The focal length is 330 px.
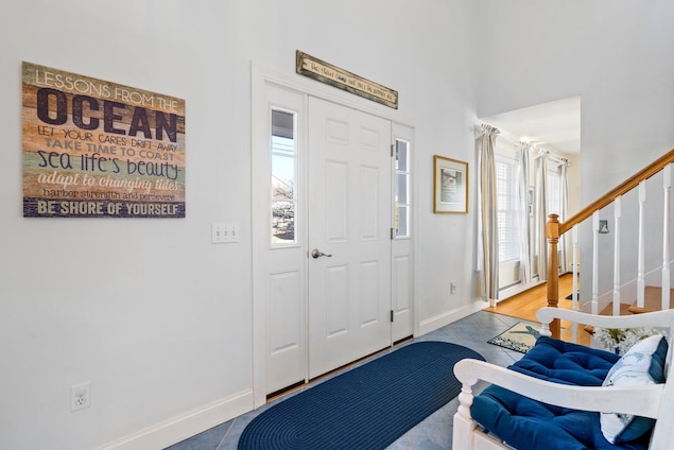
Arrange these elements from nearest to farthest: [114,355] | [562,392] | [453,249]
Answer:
[562,392] → [114,355] → [453,249]

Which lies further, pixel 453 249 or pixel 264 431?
pixel 453 249

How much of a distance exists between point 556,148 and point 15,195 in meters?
7.30

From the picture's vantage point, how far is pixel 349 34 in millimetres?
2677

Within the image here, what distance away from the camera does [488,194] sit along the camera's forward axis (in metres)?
4.23

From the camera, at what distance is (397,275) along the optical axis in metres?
3.16

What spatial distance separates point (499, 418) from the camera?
1208 millimetres

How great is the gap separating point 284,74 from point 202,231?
46.6 inches

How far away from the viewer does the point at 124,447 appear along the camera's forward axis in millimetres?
1630

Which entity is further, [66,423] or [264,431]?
[264,431]

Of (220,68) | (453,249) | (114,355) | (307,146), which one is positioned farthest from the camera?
(453,249)

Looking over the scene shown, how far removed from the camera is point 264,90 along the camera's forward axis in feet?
7.10

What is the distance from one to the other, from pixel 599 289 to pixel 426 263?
1.69m

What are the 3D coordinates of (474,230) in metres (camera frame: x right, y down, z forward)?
(1.73, 0.07, 4.17)

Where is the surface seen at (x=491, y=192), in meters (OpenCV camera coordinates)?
(1.98, -0.41, 4.25)

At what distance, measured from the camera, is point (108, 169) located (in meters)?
1.58

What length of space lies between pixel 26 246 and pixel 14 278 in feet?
0.44

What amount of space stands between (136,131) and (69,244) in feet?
2.02

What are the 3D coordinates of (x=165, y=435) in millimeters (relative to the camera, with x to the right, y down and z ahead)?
(-906, 1109, 1752)

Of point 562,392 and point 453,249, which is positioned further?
point 453,249

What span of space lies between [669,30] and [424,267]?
3078mm

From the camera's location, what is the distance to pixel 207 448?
175cm

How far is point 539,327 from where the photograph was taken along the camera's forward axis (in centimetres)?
362
